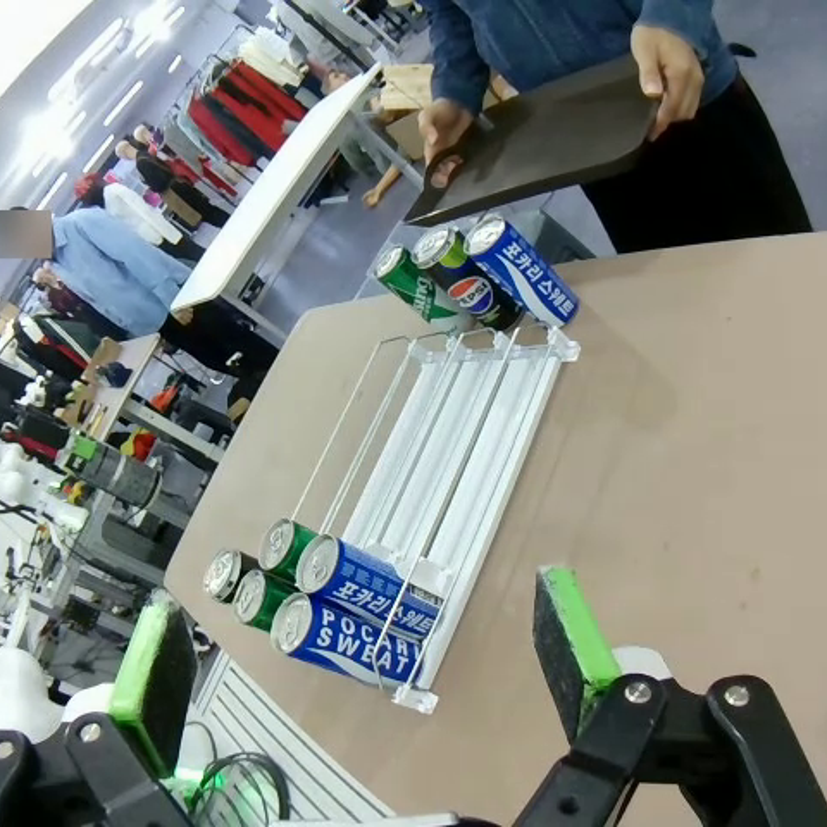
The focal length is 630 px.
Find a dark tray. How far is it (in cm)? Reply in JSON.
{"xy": [567, 133], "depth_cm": 71.3}
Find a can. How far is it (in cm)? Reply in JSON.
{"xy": [498, 248], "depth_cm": 58.0}
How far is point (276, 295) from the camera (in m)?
4.17
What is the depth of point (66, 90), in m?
3.57
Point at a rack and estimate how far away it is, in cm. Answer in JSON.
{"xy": [441, 455], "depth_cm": 67.0}
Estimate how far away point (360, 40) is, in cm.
363.7
